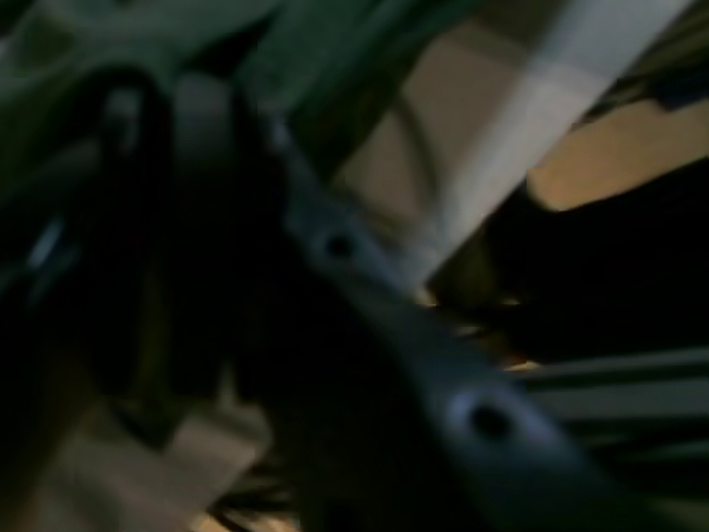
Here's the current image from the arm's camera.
Prompt: Report the depth value at pixel (153,481).
Response: 24.5 centimeters

Prompt: Estimate the true distance between pixel (657,419) and pixel (501,169).
Response: 12.6 centimeters

Prompt: How far into the scene is pixel (657,419), counting from the camera?
Response: 30.7 centimeters

Prompt: What's the camera's distance to pixel (644,9)?
Response: 48.2 centimeters

Prompt: In this picture, how far from the camera is pixel (452,84)?
Response: 37.0 centimeters

Prompt: Looking at this photo, is pixel (152,464) or pixel (501,169) farther from where the picture was taken?
Response: Pixel (501,169)

